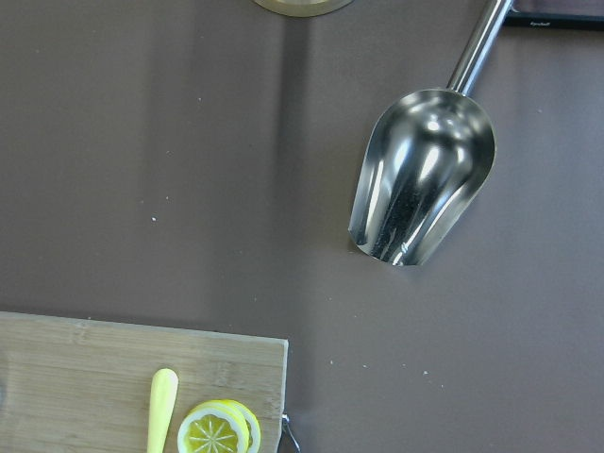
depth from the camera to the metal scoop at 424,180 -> 14.2 inches
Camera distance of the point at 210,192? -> 15.8 inches
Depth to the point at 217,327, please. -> 15.6 inches
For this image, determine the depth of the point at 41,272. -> 16.2 inches
